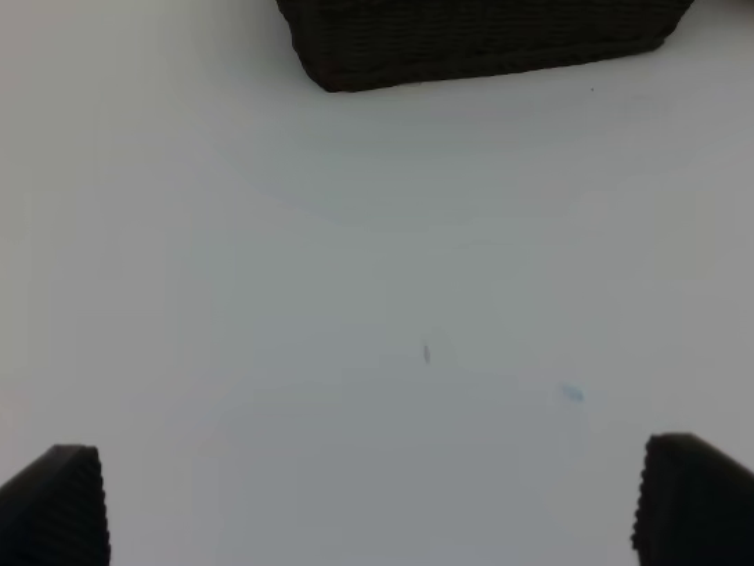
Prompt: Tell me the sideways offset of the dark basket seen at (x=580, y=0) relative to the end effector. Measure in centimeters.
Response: 12.1 right

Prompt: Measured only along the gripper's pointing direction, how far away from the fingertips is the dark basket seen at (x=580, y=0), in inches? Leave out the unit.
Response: 14.3

